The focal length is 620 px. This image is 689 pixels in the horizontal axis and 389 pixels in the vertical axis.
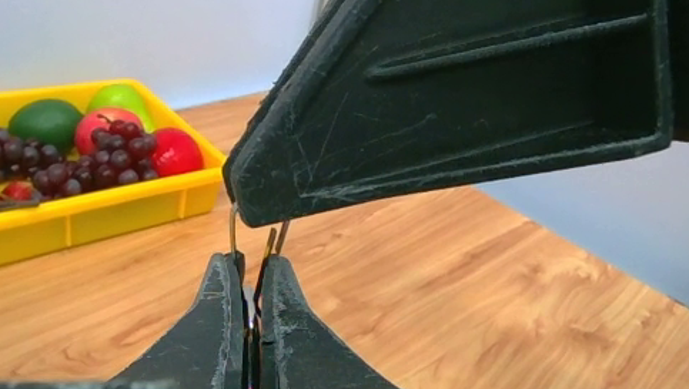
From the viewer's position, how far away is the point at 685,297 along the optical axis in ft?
2.668

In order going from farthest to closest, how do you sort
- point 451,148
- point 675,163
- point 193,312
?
point 675,163, point 451,148, point 193,312

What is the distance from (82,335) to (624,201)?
667 mm

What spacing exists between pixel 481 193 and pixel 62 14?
1.926 feet

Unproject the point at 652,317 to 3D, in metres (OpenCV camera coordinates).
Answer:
(0.329, 0.133, 0.714)

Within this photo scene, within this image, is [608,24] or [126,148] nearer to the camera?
[608,24]

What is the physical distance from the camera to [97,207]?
546 millimetres

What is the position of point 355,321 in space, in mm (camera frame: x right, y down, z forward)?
(9, 119, 587)

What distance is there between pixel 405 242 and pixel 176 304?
0.942ft

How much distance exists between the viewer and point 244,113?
36.35 inches

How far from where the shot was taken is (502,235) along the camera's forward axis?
78.7 centimetres

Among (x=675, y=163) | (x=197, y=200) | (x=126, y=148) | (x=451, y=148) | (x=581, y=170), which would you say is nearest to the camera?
(x=451, y=148)

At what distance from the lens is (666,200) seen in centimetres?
79.6

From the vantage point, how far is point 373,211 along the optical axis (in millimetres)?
765

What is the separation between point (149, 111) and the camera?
29.40 inches

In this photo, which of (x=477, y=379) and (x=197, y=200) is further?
(x=197, y=200)

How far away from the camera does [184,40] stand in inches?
33.75

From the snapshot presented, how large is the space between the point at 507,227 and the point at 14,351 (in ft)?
1.923

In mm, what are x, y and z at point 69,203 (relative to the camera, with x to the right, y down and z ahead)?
(-248, 8, 529)

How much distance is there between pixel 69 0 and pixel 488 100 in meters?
0.710

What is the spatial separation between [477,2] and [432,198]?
71.8cm

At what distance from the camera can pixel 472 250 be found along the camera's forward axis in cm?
74.2
